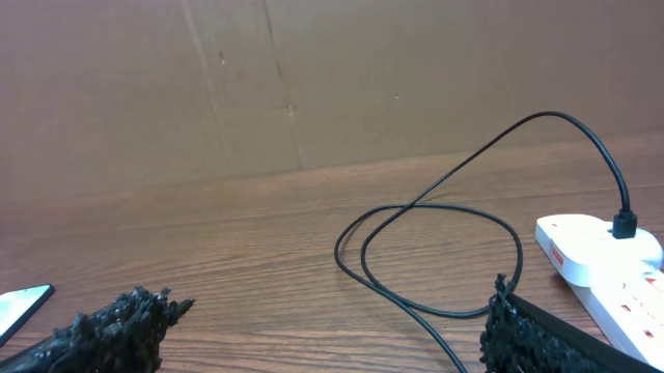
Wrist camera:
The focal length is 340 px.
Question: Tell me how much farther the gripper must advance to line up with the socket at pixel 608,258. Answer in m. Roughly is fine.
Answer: 0.14

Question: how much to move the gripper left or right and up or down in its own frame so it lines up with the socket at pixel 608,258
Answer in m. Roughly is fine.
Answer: right by 0.21, then down by 0.09

